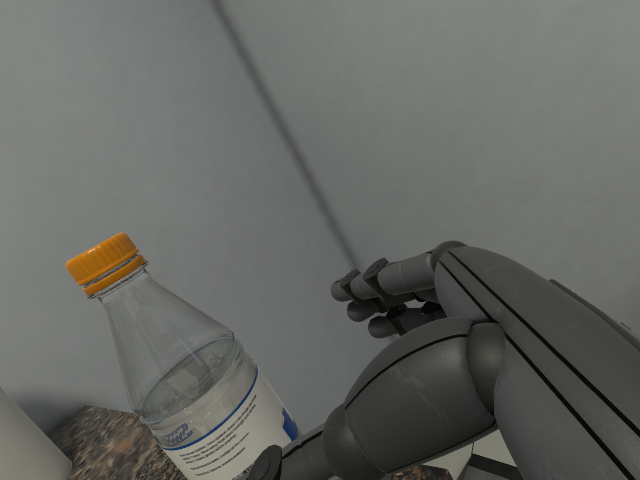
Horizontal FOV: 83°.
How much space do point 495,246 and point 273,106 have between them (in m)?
0.789

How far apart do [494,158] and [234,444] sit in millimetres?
930

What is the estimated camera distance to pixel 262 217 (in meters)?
1.012

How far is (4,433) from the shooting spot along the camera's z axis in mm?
387

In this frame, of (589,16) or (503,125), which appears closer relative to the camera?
(589,16)

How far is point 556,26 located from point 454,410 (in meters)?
0.935

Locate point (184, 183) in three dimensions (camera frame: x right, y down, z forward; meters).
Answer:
(-0.317, -0.132, 0.843)

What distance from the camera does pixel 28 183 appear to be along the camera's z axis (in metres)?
0.611

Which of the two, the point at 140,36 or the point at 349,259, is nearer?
the point at 140,36

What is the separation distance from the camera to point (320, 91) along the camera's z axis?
104.1 centimetres

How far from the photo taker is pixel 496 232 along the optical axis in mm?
1007

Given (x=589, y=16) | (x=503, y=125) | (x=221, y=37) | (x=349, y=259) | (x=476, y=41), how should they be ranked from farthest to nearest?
(x=349, y=259), (x=221, y=37), (x=503, y=125), (x=476, y=41), (x=589, y=16)

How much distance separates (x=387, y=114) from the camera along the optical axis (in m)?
0.985

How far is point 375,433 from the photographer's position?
0.258 ft

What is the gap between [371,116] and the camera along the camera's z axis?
100.8cm

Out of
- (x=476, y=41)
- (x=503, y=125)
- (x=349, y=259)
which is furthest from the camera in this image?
(x=349, y=259)

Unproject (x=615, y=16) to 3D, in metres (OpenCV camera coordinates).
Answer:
(0.566, -0.428, 0.691)

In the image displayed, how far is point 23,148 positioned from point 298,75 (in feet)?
2.288

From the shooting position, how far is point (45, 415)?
56.3cm

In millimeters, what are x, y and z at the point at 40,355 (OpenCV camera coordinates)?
(-444, 184, 574)

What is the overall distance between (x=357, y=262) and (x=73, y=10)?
1009 millimetres

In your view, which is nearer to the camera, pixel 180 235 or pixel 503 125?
pixel 180 235

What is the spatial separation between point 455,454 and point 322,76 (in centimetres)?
125.8
